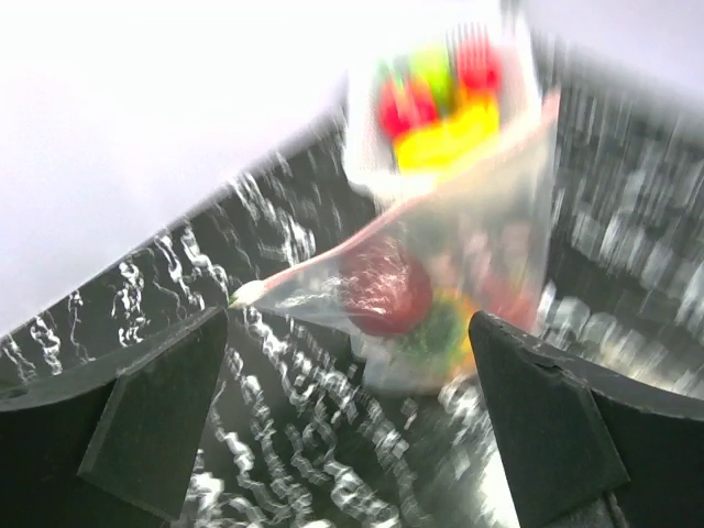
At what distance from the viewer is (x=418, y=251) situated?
0.342m

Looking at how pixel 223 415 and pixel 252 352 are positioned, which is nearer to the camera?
pixel 223 415

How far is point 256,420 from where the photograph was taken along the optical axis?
1.761 ft

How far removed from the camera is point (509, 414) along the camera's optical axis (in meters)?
0.110

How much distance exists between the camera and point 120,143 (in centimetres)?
60.8

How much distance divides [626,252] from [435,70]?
401 mm

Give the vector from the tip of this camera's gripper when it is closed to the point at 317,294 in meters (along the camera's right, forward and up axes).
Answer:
(-0.026, 0.182, -0.001)

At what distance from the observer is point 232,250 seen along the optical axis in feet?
2.238

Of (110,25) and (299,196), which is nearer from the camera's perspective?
(110,25)

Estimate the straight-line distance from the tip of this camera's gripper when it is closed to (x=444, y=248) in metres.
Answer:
0.223

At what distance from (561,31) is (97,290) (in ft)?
3.113

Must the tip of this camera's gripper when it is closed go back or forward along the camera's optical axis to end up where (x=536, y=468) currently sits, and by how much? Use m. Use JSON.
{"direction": "back", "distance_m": 0.054}

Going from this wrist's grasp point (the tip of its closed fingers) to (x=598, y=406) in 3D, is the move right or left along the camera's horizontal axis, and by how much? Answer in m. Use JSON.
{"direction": "right", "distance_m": 0.046}

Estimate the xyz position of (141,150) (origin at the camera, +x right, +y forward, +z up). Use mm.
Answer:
(-315, 632, 175)

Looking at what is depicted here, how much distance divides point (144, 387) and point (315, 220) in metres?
0.600

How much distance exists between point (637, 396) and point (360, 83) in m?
0.674

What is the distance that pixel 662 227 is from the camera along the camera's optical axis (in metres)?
0.562

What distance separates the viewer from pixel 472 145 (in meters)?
0.625

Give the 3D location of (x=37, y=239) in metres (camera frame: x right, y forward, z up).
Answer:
(-0.464, 0.623, 0.042)

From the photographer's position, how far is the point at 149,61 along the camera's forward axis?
563 mm

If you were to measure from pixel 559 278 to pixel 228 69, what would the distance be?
1.821 feet

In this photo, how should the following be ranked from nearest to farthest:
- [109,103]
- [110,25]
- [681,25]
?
[110,25] < [109,103] < [681,25]

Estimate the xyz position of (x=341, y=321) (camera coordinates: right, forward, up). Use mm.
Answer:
(-10, 359, -45)

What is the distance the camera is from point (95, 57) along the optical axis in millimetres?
524

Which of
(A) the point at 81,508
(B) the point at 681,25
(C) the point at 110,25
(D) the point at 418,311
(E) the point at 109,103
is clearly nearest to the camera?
(A) the point at 81,508

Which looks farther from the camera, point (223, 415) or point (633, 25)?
point (633, 25)

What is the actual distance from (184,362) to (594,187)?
0.651m
